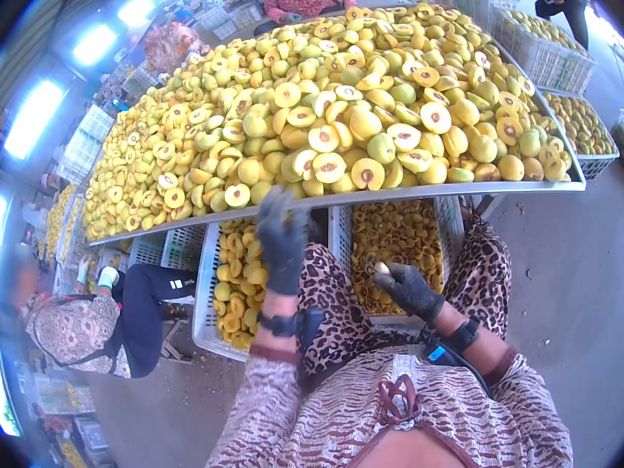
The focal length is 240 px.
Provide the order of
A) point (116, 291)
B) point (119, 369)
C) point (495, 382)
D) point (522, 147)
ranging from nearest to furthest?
point (495, 382) → point (522, 147) → point (119, 369) → point (116, 291)

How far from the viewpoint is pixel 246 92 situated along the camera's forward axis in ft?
2.156

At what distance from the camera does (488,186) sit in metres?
0.371

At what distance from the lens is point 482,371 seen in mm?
238

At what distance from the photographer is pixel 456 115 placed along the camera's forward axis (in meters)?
0.404

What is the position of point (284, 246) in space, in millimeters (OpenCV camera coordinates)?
(-40, 19, 354)

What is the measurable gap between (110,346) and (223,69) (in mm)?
1089

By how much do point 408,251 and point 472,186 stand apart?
16.00 inches

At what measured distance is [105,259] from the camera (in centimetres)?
111.4

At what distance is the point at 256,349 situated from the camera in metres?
0.338

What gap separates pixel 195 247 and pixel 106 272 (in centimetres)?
48.4

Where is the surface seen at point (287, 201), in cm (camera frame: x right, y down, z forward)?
(-3.9, -5.3, 38.0)

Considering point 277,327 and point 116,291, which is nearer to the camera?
point 277,327

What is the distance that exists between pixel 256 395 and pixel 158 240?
1.136 m

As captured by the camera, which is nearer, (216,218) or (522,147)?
(522,147)

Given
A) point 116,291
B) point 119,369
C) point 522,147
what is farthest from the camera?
point 116,291

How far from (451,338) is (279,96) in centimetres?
61.1

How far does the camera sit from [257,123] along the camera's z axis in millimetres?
531

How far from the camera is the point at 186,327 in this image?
40.24 inches

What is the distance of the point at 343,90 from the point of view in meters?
0.475

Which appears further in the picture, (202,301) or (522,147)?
(202,301)

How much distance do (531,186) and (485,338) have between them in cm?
34.5

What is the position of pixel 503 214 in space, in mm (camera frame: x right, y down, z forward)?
(731, -81, 700)
